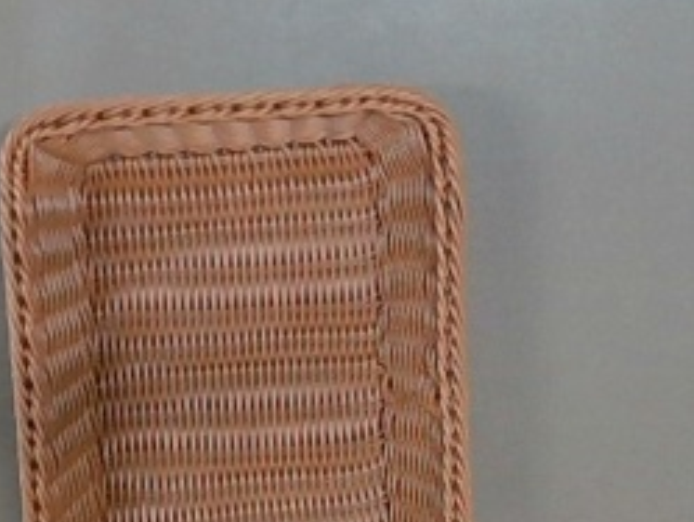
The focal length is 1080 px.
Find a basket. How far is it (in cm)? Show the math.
Position in the image: (235, 266)
Opposite edges: (18, 412), (463, 387)
Apparent span = √((463 - 18)² + (412 - 387)²) = 446 px
Physical span ≈ 23.8 cm
Depth = focal length × physical span / apparent span = 1080 × 23.8 / 446 = 57.6 cm
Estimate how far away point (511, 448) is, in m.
0.647
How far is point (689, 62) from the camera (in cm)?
62.8
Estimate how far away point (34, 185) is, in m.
0.582
